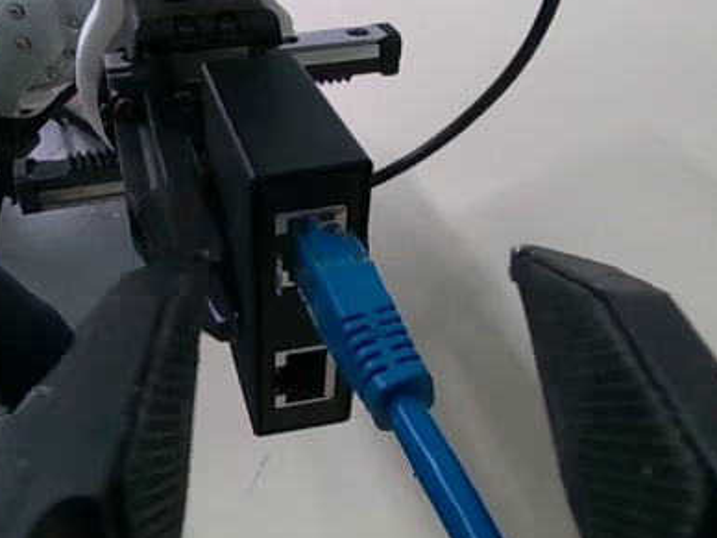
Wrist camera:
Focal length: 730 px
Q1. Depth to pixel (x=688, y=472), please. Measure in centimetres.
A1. 6.5 centimetres

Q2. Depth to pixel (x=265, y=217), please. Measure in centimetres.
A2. 12.6 centimetres

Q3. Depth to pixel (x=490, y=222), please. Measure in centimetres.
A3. 29.9 centimetres

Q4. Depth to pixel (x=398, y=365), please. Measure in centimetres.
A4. 10.5 centimetres

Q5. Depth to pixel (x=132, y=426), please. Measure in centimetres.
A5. 6.2 centimetres

